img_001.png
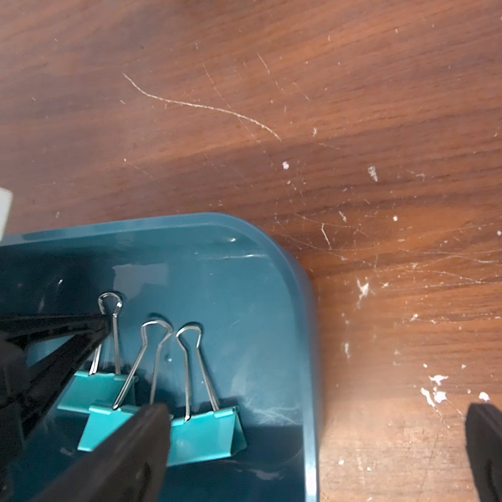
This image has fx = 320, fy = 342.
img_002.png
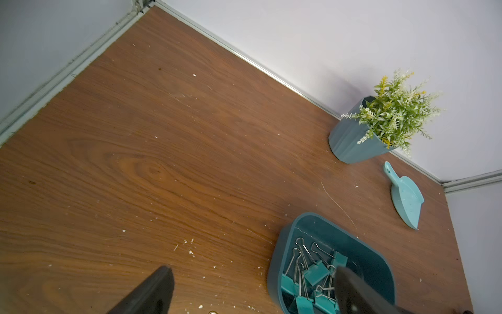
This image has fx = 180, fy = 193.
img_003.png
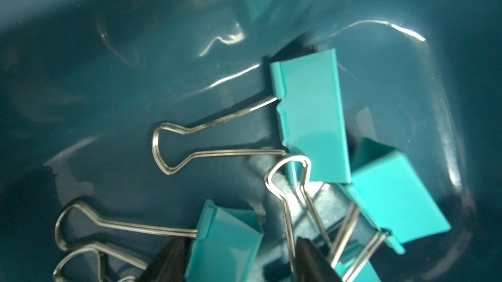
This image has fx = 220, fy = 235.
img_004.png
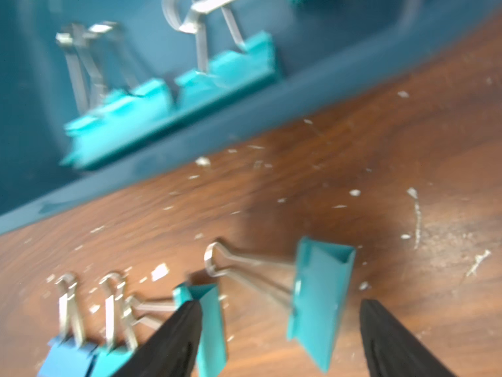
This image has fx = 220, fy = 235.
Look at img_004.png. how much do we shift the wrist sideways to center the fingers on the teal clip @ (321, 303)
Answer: right 0.8 inches
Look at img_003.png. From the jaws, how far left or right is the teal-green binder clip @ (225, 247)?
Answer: left 0.2 inches
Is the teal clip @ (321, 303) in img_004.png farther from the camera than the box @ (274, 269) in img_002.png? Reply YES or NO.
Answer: NO
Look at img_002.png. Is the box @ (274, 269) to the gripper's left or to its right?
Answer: right
